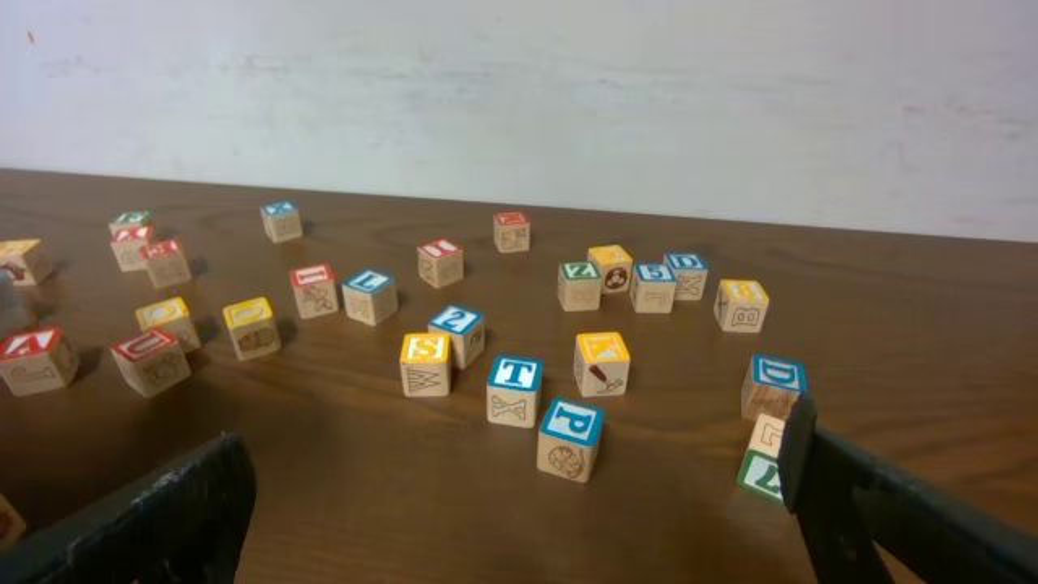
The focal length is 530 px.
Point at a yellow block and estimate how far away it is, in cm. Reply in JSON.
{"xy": [427, 346], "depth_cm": 34.6}
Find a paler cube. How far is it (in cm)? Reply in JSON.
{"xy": [604, 357], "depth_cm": 34.1}
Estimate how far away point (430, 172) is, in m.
0.620
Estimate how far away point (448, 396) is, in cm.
34.9
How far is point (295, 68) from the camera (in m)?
0.580
